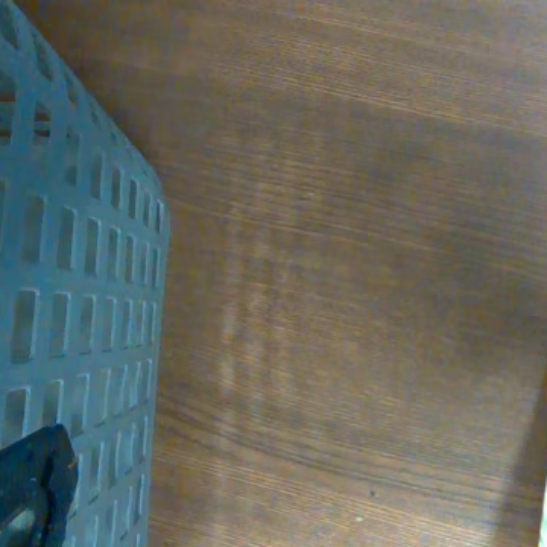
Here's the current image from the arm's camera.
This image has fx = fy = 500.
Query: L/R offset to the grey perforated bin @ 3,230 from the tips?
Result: Left by 0.107 m.
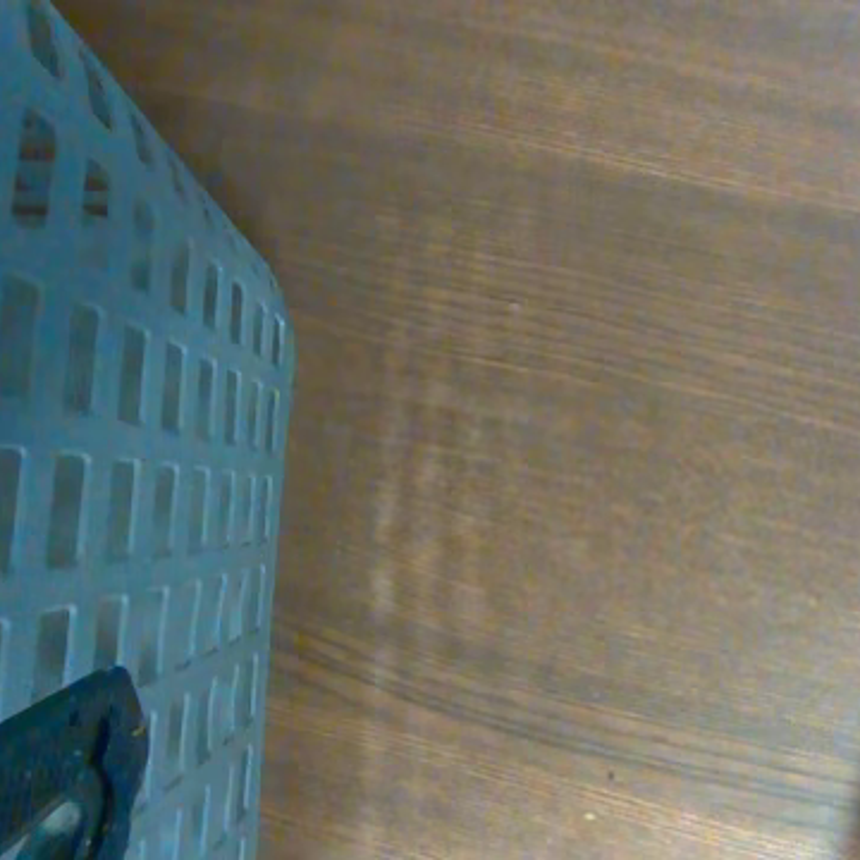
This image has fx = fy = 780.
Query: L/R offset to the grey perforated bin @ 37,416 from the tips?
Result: Left by 0.107 m.
